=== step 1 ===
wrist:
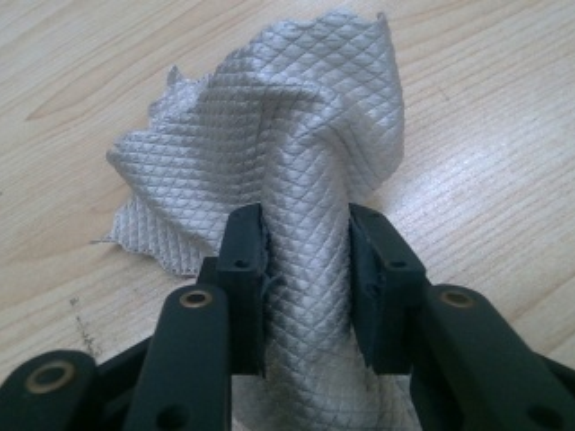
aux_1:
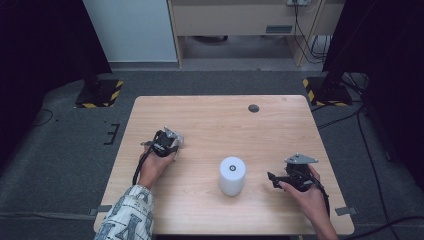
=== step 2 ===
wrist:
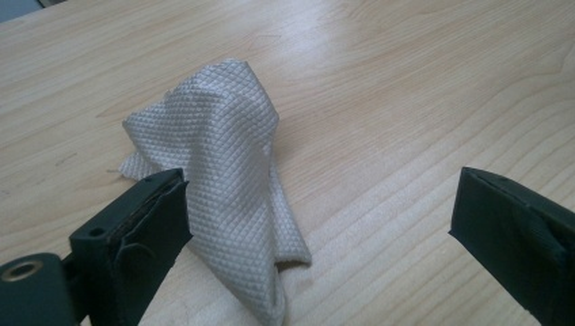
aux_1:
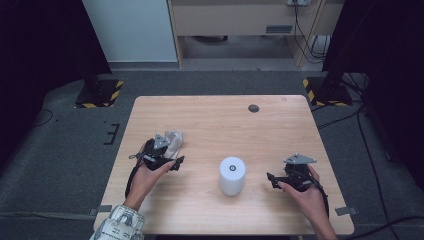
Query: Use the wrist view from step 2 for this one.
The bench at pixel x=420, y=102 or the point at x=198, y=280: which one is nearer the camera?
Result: The point at x=198, y=280
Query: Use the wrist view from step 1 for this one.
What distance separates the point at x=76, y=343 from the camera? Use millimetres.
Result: 119 millimeters
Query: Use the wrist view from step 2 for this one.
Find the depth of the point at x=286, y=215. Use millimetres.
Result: 160 millimeters
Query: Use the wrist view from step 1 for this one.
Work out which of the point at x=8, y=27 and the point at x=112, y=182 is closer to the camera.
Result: The point at x=112, y=182
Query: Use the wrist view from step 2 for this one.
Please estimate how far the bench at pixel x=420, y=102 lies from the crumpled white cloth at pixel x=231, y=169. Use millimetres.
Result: 142 millimeters
